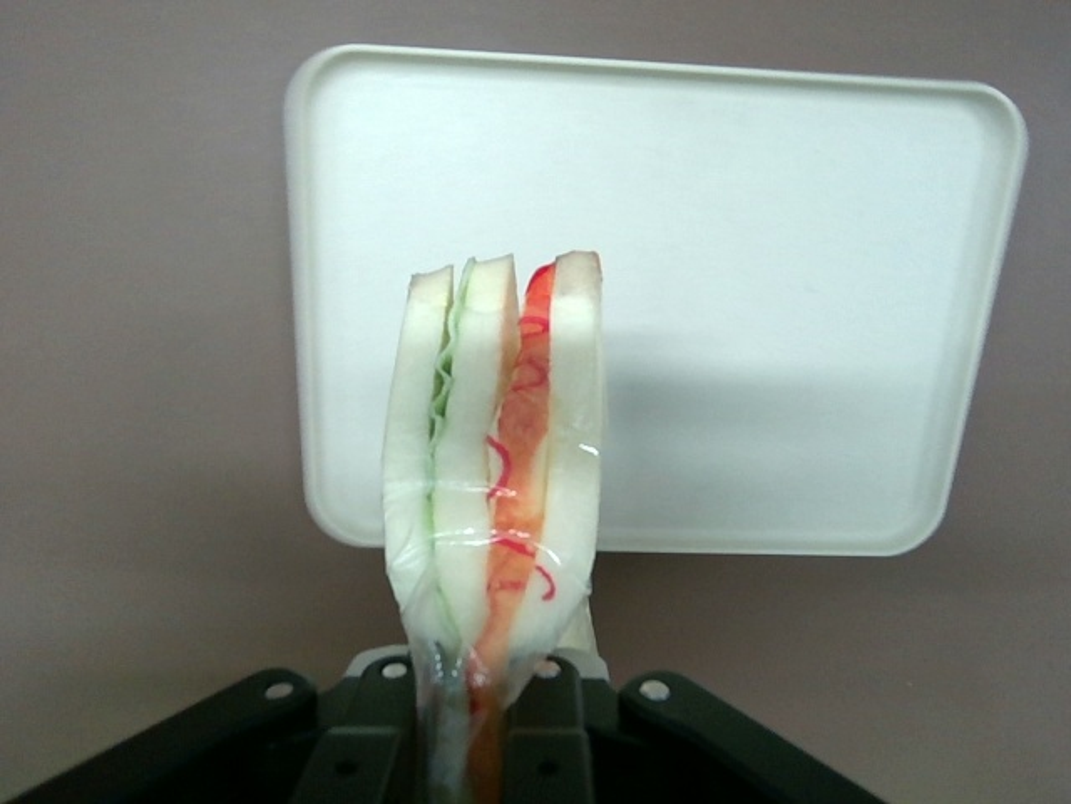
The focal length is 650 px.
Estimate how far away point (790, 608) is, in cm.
41.4
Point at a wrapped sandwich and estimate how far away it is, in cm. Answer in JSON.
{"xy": [494, 484], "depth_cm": 12.5}
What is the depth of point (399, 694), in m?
0.11
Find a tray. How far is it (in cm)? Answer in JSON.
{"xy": [787, 302], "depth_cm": 36.2}
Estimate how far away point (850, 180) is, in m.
0.35
